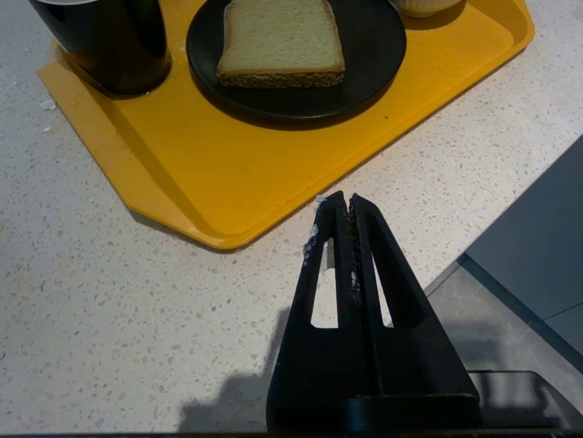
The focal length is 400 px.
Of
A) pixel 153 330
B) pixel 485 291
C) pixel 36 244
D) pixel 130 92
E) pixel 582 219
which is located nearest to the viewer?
pixel 153 330

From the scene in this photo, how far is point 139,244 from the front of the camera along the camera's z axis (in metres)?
0.315

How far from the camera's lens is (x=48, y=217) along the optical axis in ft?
1.086

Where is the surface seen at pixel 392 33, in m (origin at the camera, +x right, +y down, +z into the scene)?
(0.101, -0.185, 0.386)

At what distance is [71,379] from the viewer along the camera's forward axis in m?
0.270

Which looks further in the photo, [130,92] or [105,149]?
[130,92]

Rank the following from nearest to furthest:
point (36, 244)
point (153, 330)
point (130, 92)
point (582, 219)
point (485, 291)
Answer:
point (153, 330), point (36, 244), point (130, 92), point (582, 219), point (485, 291)

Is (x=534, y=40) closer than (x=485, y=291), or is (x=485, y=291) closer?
(x=534, y=40)

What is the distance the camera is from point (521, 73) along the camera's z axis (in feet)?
1.246

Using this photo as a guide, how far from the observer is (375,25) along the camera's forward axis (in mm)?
395

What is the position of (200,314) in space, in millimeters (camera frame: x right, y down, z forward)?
(-65, 69, 286)

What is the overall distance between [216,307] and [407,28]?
13.51 inches

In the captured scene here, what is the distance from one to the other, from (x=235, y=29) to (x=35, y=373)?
1.072 feet

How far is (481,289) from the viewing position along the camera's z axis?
110.8 cm

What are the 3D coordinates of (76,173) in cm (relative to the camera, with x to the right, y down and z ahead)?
(-18.7, -3.9, 35.0)

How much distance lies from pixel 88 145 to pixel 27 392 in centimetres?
18.5

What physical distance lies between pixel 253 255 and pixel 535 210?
71.9cm

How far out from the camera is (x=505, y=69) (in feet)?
1.258

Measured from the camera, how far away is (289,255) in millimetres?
302

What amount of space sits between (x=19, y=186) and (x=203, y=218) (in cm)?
16.9

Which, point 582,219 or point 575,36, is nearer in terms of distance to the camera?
point 575,36

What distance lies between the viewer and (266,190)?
32.9 cm
